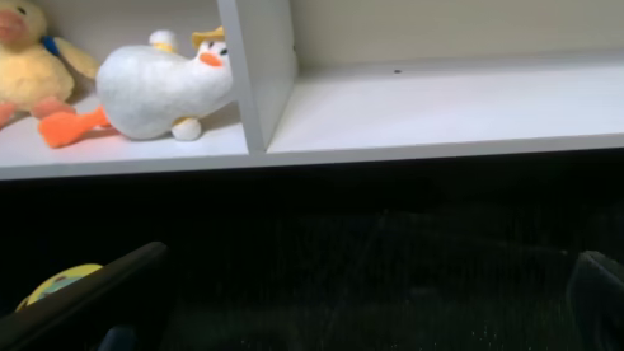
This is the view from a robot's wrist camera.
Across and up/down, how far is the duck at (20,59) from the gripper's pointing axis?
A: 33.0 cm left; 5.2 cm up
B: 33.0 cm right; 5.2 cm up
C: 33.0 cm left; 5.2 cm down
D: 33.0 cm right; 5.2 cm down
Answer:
C
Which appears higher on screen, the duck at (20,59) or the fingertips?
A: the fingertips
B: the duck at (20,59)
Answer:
B
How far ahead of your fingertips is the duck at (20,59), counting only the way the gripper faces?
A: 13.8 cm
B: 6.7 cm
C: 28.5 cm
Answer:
C
